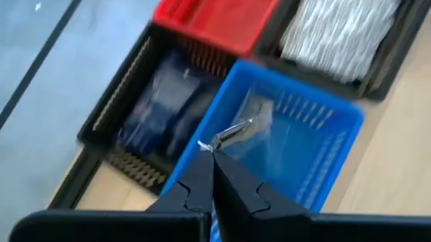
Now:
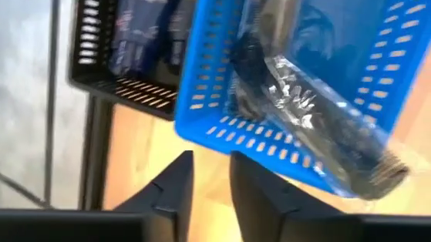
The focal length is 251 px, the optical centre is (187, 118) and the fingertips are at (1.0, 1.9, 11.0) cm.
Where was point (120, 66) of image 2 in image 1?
[129, 141]
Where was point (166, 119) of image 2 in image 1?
[143, 192]
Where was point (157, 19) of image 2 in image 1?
[166, 122]
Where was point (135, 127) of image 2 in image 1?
[110, 191]
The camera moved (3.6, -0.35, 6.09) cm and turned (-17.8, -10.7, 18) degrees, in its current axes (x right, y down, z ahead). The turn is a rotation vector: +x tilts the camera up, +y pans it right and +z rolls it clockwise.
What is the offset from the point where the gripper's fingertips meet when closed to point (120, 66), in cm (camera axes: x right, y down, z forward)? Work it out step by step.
Match in image 1: (129, 141)
Lens distortion: small
Without the rotation = (129, 141) rotated by (17.8, 10.7, -18) degrees = (174, 73)
Disparity in x = 174 - 120 = 54 px
Pixels from centre = 174 - 187 = -13 px
Depth = (focal length * move right - pixels from centre * move ahead) / disparity = (251 * 3.6 - (-13) * 6.09) / 54 = (903.6 - (-79.17)) / 54 = 982.77 / 54 = 18.2 cm
Right of the camera = (x - centre x) * depth / focal length = (120 - 187) * 18.2 / 251 = -4.9 cm
Down from the camera = (y - centre y) * depth / focal length = (66 - 118) * 18.2 / 251 = -3.8 cm
Offset = (right, down, depth) - fingertips = (-4.9, -3.8, 18.2) - (1.0, 1.9, 11.0) = (-5.9, -5.7, 7.2) cm
Would the fingertips close on that exact spot? no
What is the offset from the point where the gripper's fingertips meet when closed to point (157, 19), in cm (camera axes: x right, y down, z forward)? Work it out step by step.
Match in image 1: (166, 122)
Lens distortion: small
Without the rotation = (166, 122) rotated by (17.8, 10.7, -18) degrees = (202, 42)
Disparity in x = 202 - 157 = 45 px
Pixels from centre = 202 - 187 = 15 px
Depth = (focal length * move right - pixels from centre * move ahead) / disparity = (251 * 3.6 - 15 * 6.09) / 45 = (903.6 - 91.35) / 45 = 812.25 / 45 = 18.1 cm
Right of the camera = (x - centre x) * depth / focal length = (157 - 187) * 18.1 / 251 = -2.2 cm
Down from the camera = (y - centre y) * depth / focal length = (19 - 118) * 18.1 / 251 = -7.1 cm
Offset = (right, down, depth) - fingertips = (-2.2, -7.1, 18.1) - (1.0, 1.9, 11.0) = (-3.2, -9.0, 7.1) cm
Would the fingertips close on that exact spot? no
